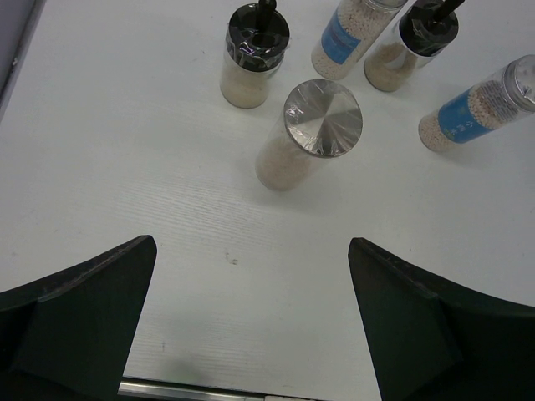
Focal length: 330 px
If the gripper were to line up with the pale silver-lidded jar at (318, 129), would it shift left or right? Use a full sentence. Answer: Compared with the jaws, the pale silver-lidded jar at (318, 129) is off to the right.
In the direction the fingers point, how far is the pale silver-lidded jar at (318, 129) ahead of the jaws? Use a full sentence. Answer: The fingertips would draw even with the pale silver-lidded jar at (318, 129) after a forward move of 5 in.
